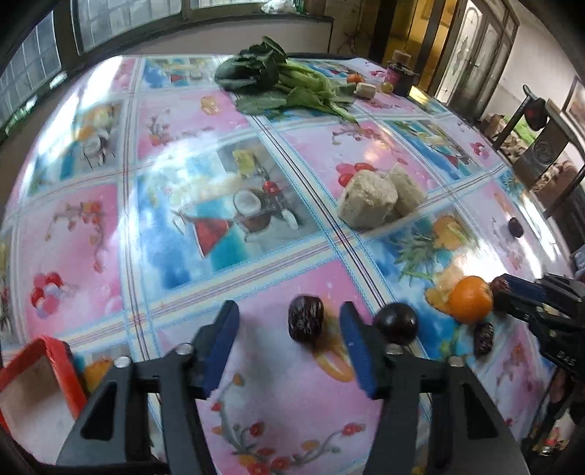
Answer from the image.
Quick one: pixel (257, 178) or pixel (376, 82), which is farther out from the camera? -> Pixel (376, 82)
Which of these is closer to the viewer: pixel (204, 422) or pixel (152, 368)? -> Pixel (152, 368)
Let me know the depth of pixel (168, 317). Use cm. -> 12.0 cm
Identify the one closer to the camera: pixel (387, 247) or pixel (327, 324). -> Pixel (327, 324)
